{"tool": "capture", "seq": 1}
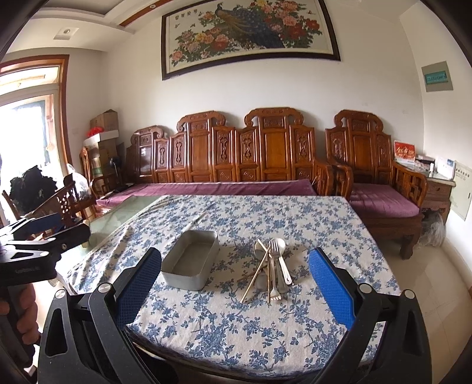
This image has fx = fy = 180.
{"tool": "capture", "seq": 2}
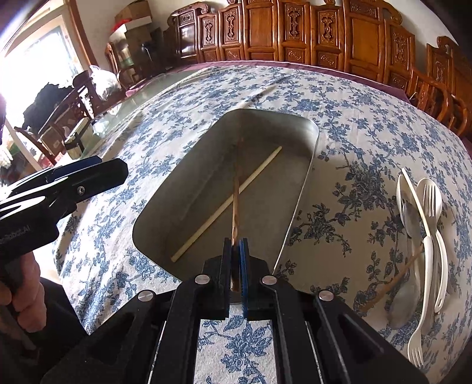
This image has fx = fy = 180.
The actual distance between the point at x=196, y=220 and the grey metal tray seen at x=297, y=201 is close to 11 cm.
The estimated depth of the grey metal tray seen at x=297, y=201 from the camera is 19 cm.
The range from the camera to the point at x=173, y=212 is 18 cm.
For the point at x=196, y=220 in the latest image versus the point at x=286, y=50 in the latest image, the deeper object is the point at x=286, y=50 in the latest image.
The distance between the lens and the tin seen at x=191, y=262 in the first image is 51 cm.
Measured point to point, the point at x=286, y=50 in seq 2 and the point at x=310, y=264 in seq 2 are 128 cm apart.
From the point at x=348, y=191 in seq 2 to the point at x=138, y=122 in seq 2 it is 48 cm.
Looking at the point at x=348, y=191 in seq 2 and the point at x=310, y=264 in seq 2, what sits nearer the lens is the point at x=310, y=264 in seq 2.
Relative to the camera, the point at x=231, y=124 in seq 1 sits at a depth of 159 cm.
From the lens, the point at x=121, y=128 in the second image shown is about 40 cm away.
